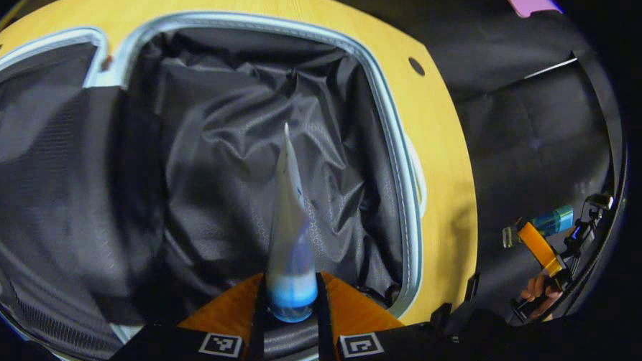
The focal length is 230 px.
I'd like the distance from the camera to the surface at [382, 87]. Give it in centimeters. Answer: Maybe 18.4 centimeters.
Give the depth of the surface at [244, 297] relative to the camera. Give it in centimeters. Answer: It's 9.8 centimeters away.
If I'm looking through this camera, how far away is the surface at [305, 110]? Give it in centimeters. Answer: The depth is 22.3 centimeters.
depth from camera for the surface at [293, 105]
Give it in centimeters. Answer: 21.8 centimeters or so.
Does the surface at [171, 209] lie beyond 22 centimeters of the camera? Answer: no
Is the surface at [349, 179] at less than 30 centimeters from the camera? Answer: yes
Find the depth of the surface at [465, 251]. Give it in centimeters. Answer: 37.6 centimeters, roughly.
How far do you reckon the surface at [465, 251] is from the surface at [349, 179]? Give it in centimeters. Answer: Approximately 34.9 centimeters.
